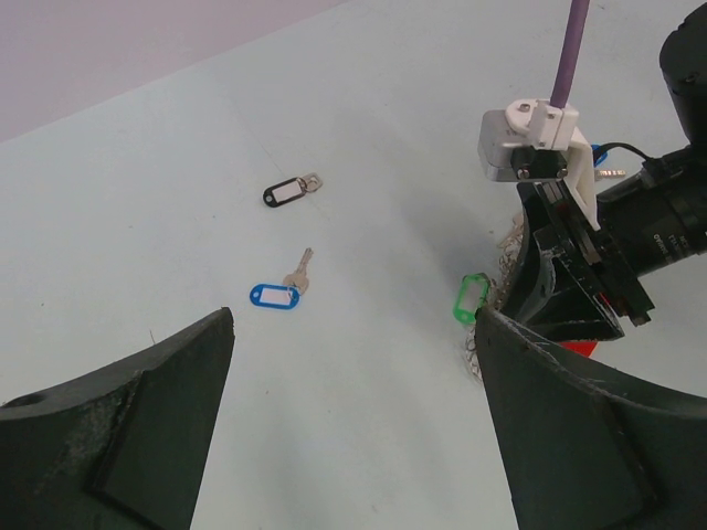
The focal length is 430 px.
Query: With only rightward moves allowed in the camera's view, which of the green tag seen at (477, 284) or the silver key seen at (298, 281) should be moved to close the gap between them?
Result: The silver key.
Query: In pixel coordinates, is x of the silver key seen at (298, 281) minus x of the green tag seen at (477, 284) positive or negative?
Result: Negative.
